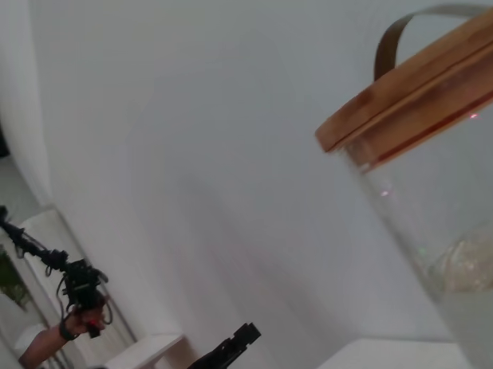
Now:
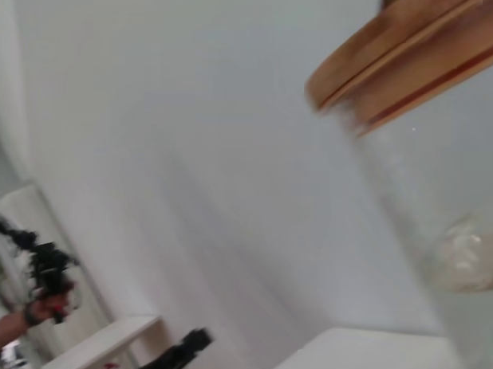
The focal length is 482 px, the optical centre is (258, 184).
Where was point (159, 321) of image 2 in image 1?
[184, 339]
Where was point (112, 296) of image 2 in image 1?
[136, 316]
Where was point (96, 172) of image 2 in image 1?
[116, 196]
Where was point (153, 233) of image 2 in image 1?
[174, 253]
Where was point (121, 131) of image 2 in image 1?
[140, 156]
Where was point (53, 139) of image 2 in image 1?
[73, 165]
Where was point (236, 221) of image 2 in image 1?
[254, 239]
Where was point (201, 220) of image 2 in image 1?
[220, 239]
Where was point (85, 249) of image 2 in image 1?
[107, 271]
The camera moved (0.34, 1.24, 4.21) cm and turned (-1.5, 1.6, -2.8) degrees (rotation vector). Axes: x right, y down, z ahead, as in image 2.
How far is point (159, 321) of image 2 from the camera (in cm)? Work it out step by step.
Match in image 1: (184, 339)
Lens distortion: small
Corrected for the turn = (184, 339) rotated by (1.5, -1.6, 2.8) degrees = (164, 322)
Shift in x = 164 - 159 = 5 px, too small to triangulate
Estimated depth ≈ 172.7 cm
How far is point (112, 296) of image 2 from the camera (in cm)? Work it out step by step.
Match in image 1: (136, 316)
Lens distortion: small
Corrected for the turn = (136, 316) rotated by (1.5, -1.6, 2.8) degrees = (116, 297)
Shift in x = 116 - 112 = 4 px, too small to triangulate
Estimated depth ≈ 213.2 cm
